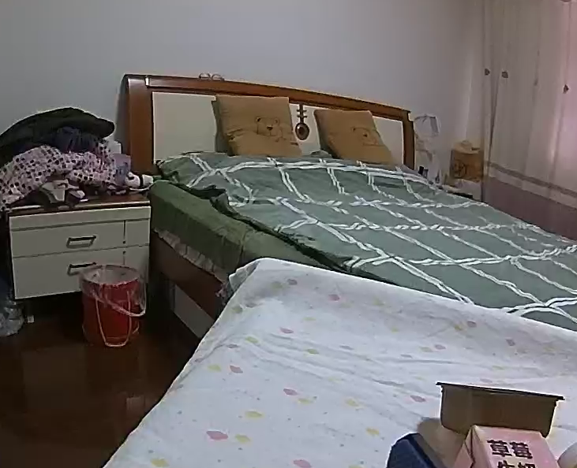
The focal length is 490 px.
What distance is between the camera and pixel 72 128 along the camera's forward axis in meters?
1.827

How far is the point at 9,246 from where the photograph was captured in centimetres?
166.4

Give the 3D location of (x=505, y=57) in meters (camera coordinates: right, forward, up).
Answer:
(1.685, 3.260, 1.361)

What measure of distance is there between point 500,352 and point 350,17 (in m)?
2.867

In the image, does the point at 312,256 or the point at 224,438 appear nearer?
the point at 224,438

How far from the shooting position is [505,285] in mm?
1277

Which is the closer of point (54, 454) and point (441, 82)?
point (54, 454)

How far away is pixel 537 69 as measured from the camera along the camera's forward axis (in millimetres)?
3049

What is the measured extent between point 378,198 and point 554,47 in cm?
201.5

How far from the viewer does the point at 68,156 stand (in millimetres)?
1782

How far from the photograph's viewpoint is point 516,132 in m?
3.238

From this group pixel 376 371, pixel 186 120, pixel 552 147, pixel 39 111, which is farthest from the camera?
pixel 552 147

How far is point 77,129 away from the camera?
1.846m

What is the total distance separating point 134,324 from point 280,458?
1682 mm

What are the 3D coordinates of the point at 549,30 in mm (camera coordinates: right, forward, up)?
(1938, 2918, 1507)

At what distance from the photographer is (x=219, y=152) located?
2374 millimetres

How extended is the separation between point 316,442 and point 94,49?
2.258 meters
